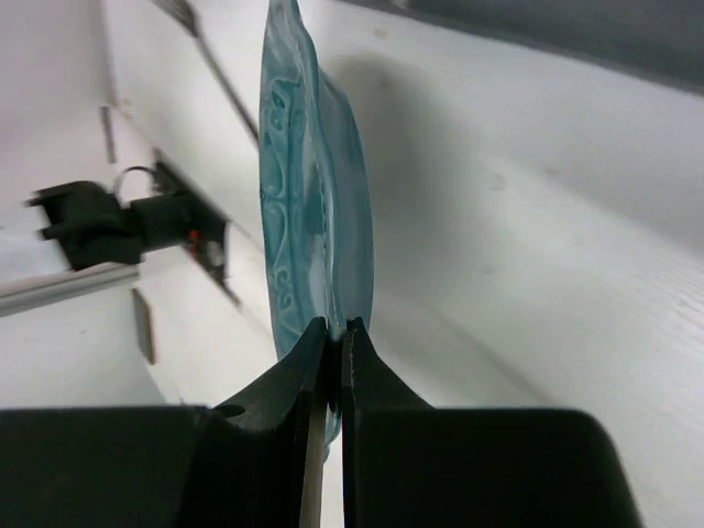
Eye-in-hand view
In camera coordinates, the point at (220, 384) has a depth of 65.6 cm.
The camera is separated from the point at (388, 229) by 28.5 cm.
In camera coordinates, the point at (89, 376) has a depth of 99.2 cm.
